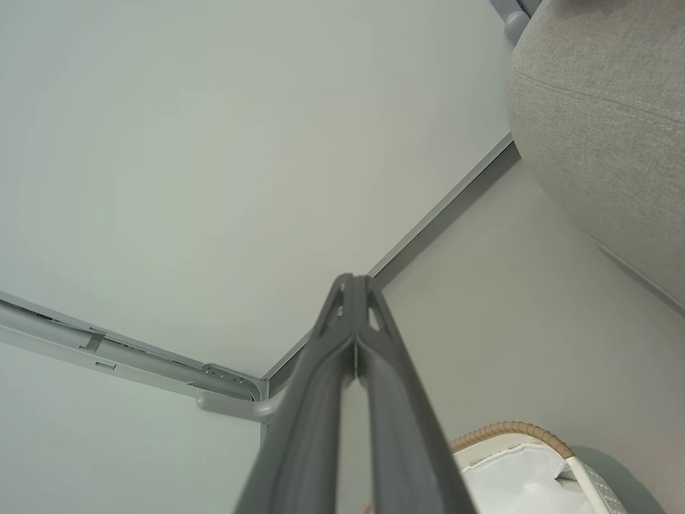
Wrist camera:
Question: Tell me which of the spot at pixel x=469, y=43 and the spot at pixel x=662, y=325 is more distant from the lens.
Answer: The spot at pixel x=469, y=43.

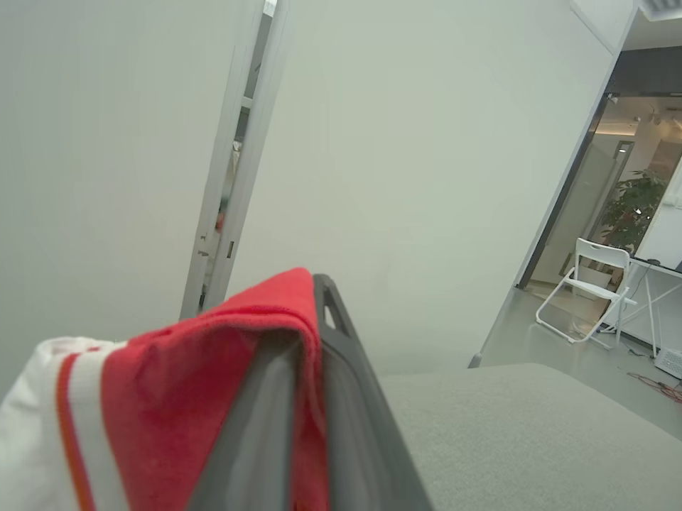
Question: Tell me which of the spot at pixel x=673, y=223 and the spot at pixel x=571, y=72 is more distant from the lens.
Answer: The spot at pixel x=673, y=223.

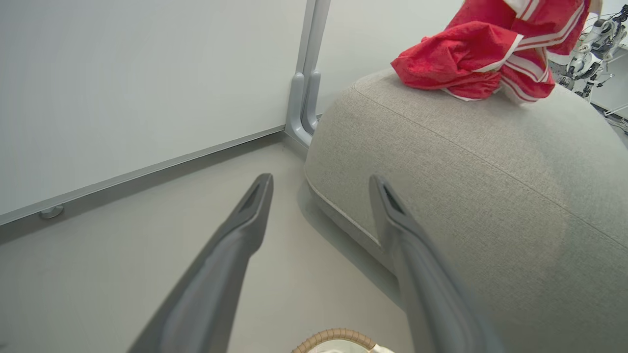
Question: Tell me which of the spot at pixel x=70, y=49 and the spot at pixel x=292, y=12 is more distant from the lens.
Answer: The spot at pixel x=292, y=12.

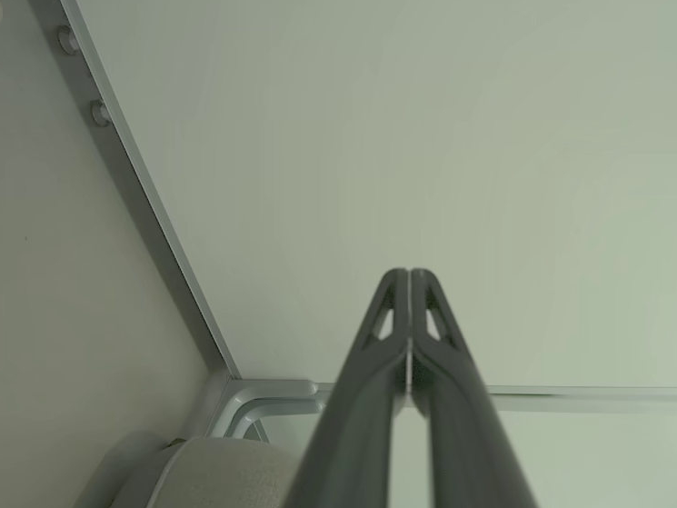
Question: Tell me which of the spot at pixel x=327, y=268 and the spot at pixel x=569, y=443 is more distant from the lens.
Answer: The spot at pixel x=569, y=443.

